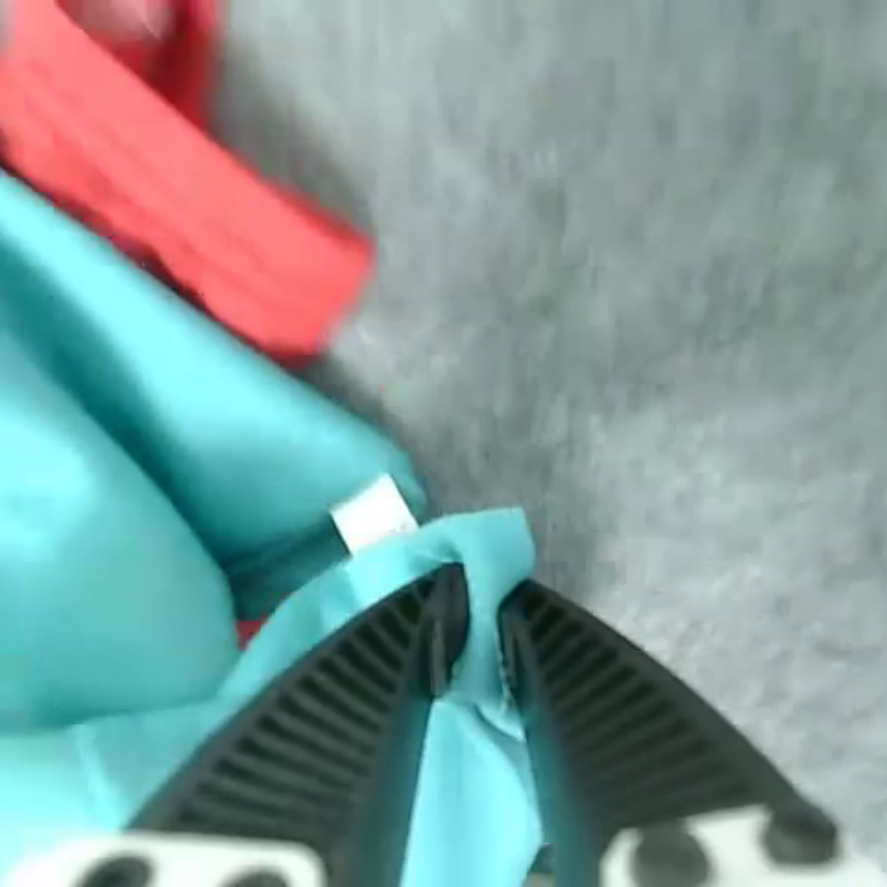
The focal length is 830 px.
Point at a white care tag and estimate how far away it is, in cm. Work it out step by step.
Location: (376, 516)
Endpoints: (340, 535), (403, 500)
Size in pixels = √((403 - 340)² + (535 - 500)²) = 72 px
Real size ≈ 1.3 cm
Depth = focal length · real size / size in pixels = 830 · 1.3 / 72 = 15.0 cm
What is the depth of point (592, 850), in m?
0.078
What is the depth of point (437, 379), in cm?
16.1
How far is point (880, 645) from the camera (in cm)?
16.1
